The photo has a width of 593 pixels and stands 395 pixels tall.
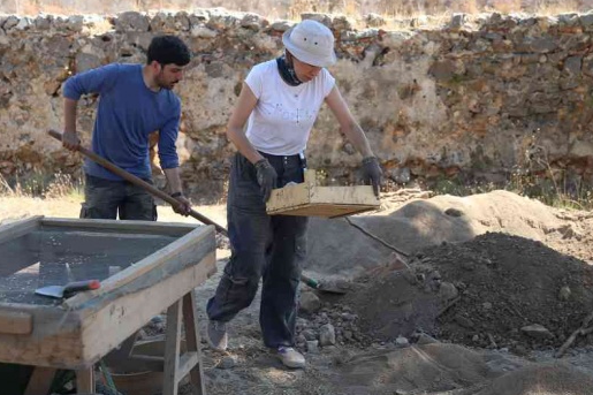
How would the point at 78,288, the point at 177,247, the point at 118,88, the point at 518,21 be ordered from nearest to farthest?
the point at 78,288
the point at 177,247
the point at 118,88
the point at 518,21

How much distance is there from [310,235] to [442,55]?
141 inches

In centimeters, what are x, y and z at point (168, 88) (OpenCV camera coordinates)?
(-74, -63, 505)

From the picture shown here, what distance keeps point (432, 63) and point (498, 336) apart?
16.9 ft

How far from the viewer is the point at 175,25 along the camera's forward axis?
10.1 meters

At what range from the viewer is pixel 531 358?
16.9 feet

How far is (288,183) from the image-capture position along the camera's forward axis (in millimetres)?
4489

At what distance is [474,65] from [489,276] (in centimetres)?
475

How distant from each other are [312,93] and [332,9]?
26.9 ft

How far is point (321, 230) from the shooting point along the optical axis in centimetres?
744

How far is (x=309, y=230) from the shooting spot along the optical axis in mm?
7399

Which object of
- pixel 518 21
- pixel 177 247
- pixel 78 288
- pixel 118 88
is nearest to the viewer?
pixel 78 288

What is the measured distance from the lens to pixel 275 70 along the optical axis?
450 centimetres

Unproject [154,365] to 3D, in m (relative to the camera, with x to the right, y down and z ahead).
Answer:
(-0.69, 0.82, 4.22)

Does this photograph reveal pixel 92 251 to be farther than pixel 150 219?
No

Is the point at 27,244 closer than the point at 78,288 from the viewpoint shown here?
No

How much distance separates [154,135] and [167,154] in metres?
0.31

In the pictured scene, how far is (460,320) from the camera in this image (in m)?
5.54

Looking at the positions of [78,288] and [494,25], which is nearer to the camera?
[78,288]

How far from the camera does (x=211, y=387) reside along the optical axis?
14.6 ft

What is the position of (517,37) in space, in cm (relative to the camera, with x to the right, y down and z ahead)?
(246, -178, 997)

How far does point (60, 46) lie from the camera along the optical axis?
1015 centimetres

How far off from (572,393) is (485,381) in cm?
54
